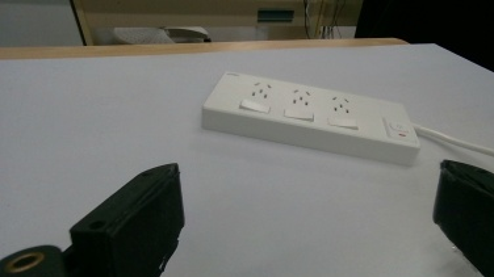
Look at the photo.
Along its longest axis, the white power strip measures 20.9 cm.
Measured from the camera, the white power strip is 28.1 cm away.
